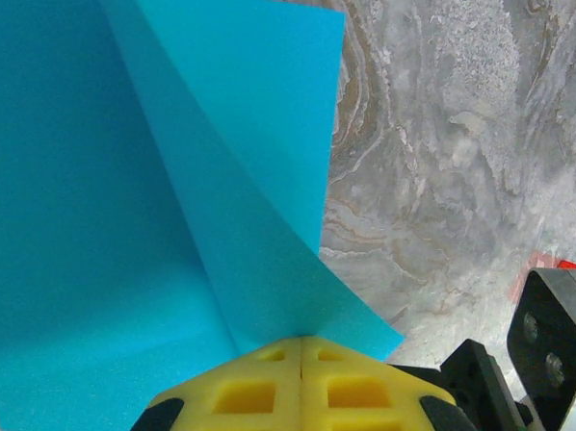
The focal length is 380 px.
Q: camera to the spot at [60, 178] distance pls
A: About 8.0 cm
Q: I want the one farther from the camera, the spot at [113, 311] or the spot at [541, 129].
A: The spot at [541, 129]
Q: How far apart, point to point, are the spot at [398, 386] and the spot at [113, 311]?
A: About 7.1 cm
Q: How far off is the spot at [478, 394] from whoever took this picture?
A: About 15.6 cm
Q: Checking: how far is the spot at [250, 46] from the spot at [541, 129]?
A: About 23.0 cm
